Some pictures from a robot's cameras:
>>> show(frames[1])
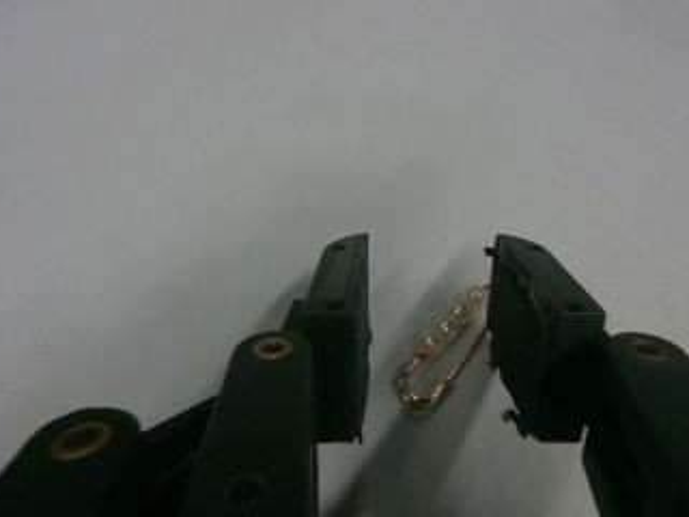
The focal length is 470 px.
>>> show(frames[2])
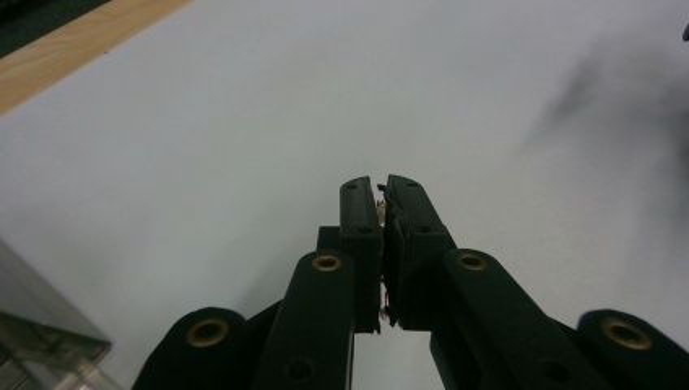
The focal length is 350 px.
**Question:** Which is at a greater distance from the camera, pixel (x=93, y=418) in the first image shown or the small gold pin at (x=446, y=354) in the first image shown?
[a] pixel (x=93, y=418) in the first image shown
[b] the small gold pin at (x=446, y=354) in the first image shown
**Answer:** b

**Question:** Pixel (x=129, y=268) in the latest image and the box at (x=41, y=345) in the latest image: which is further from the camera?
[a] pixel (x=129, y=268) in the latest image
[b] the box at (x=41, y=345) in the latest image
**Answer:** a

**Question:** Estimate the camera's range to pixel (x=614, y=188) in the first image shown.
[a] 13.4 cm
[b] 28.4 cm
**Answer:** a

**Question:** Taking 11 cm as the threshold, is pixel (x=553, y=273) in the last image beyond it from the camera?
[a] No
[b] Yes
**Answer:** b

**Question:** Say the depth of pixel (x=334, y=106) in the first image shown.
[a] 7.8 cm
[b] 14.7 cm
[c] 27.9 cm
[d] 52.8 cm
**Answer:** b

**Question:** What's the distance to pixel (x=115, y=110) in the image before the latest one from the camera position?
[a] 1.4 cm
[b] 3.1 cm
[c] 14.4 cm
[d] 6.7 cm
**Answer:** c

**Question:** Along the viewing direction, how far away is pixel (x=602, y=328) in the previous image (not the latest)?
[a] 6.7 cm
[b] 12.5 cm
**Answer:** a

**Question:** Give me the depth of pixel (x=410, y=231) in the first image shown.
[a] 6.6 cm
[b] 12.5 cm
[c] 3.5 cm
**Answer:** b

